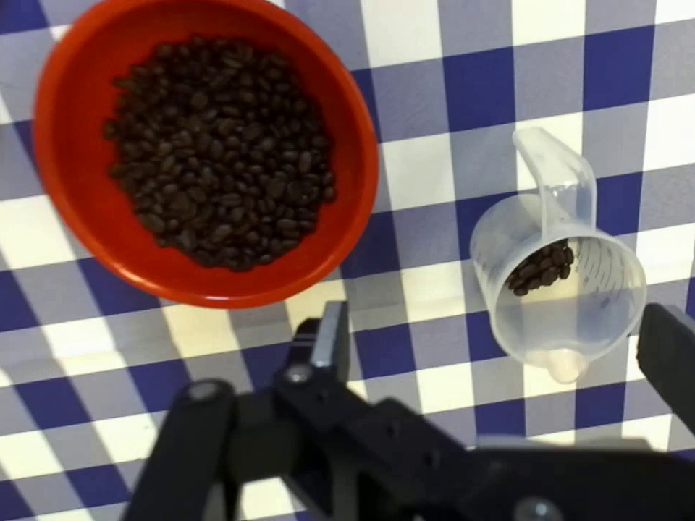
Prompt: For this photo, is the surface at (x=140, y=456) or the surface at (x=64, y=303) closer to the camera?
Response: the surface at (x=64, y=303)

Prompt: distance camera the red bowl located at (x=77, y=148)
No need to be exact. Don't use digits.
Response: twenty-nine centimetres

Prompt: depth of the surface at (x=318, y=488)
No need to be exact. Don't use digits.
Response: eleven centimetres

